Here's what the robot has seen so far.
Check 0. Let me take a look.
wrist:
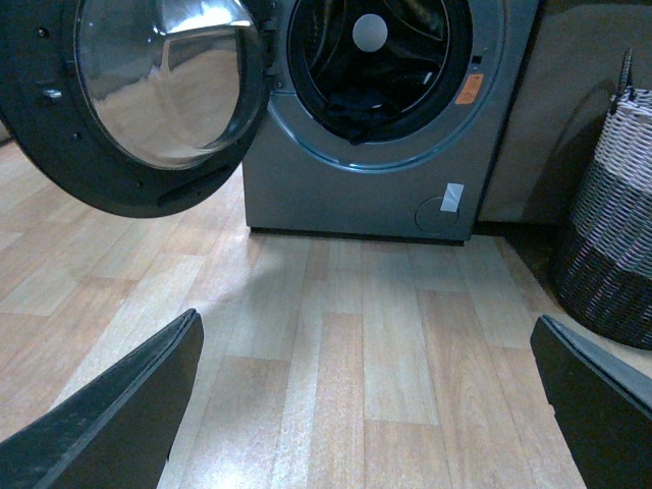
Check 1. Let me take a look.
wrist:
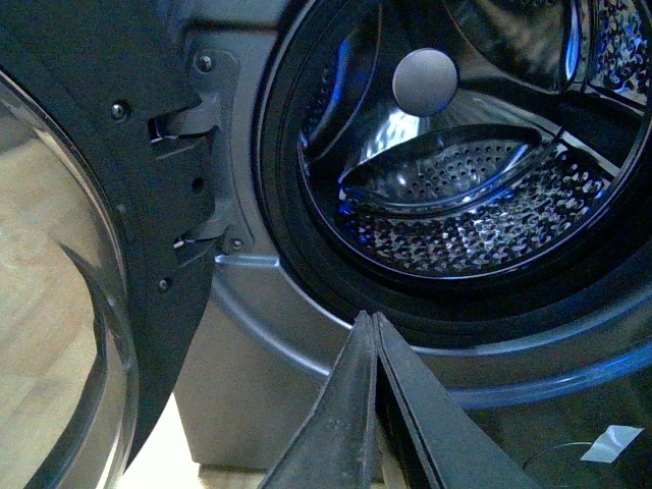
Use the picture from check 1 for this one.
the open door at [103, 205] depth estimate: 7.7 inches
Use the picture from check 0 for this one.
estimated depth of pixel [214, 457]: 23.8 inches
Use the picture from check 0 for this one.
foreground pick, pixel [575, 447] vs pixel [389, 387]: Pixel [575, 447]
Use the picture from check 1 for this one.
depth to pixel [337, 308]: 14.7 inches
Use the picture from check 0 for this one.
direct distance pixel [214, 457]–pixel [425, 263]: 27.4 inches
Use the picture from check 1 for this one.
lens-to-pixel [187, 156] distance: 9.8 inches
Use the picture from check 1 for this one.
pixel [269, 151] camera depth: 11.4 inches
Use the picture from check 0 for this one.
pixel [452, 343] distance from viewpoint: 33.0 inches
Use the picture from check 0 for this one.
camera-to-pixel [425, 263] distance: 42.4 inches
